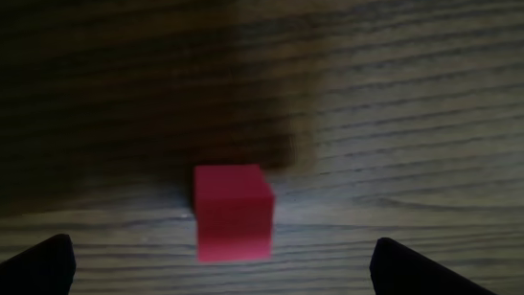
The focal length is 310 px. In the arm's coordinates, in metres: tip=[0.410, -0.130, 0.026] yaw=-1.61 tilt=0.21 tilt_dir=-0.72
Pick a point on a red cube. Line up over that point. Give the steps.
Red cube: at (234, 212)
Spot straight below the gripper: (217, 243)
Offset right in the picture ~ 0.005 m
Offset up in the picture ~ 0.011 m
Picture right, in the arm's axes = (cos(yaw), sin(yaw)) = (cos(-1.61), sin(-1.61)) = (-0.039, -0.999)
Picture up, in the arm's axes = (-sin(yaw), cos(yaw)) = (0.999, -0.039)
Move = offset right * picture right + offset up * picture up = 0.005 * (-0.039, -0.999) + 0.011 * (0.999, -0.039) = (0.011, -0.005) m
Target = tip + move = (0.410, -0.130) + (0.011, -0.005) = (0.421, -0.135) m
Distance to move = sqrt(0.011**2 + (-0.005)**2) = 0.012 m
Lined up already (within 0.02 m)? 0.012 < 0.02, so yes
